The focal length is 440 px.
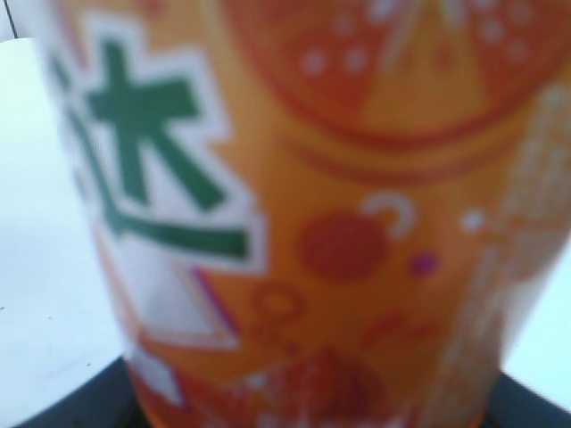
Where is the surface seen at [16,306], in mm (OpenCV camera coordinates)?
(-121, 48, 199)

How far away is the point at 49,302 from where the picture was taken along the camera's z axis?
20.2 centimetres

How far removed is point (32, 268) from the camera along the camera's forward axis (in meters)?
0.220

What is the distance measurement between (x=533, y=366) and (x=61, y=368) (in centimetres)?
18.8

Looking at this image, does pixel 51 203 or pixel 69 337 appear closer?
pixel 69 337

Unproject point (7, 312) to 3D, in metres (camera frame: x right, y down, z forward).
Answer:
(-0.123, 0.050, 0.195)

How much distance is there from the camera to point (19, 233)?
0.798ft

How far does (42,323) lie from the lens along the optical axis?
192mm

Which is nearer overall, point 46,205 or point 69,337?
point 69,337

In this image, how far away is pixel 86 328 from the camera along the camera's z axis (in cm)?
19.0

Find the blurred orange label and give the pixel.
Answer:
(303,215)

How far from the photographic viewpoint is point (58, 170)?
30.2 cm

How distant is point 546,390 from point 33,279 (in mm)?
229

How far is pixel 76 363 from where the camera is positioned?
0.175 m

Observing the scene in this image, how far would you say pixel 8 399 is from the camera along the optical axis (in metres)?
0.161

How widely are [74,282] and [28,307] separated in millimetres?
22
